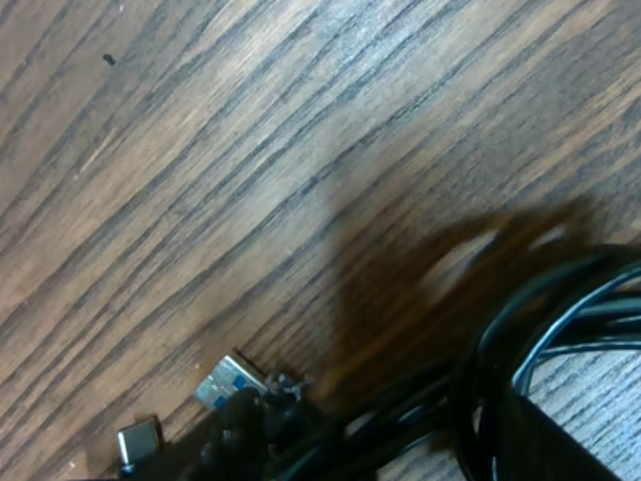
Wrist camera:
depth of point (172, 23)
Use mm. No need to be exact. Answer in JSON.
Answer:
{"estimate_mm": 112}
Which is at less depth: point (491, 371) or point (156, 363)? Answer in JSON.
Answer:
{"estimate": "point (491, 371)"}
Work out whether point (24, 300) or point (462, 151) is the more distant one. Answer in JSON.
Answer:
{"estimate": "point (24, 300)"}
